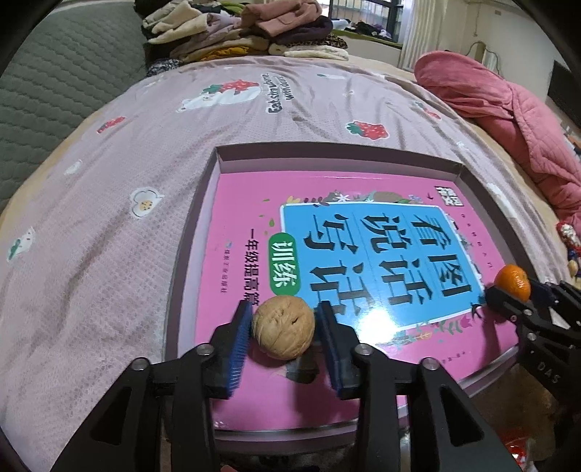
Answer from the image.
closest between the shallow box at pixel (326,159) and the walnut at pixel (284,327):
The walnut
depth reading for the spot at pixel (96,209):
17.1 cm
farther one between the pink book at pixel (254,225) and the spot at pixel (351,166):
The spot at pixel (351,166)
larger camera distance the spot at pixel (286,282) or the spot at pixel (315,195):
The spot at pixel (315,195)
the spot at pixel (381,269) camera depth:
14.9 cm
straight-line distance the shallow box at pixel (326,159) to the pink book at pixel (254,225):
10.4 cm
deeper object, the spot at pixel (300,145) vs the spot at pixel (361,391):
The spot at pixel (300,145)
